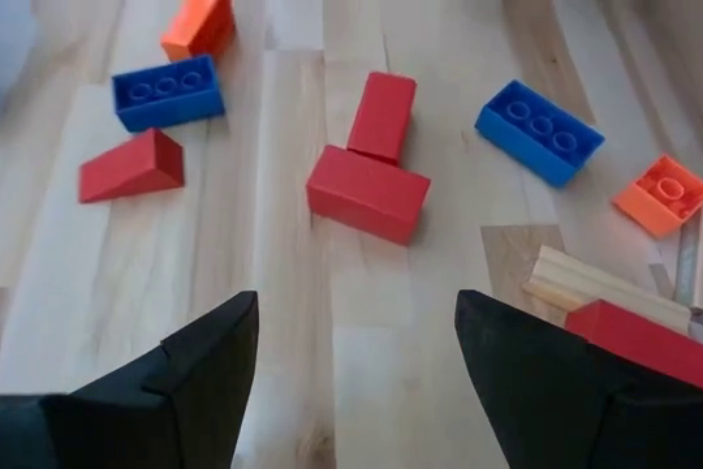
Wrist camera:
| required TCP move to reach the blue block at <526, 125> | Right by 0.114 m; up by 0.033 m; forward by 0.162 m |
| the red wedge block at <138, 168> offset from fingertips | Left by 0.113 m; up by 0.011 m; forward by 0.143 m |
| the orange block at <668, 194> ahead of fingertips along the tool axis | 0.132 m |
| the orange block at <668, 194> sideways distance from gripper | Right by 0.186 m |
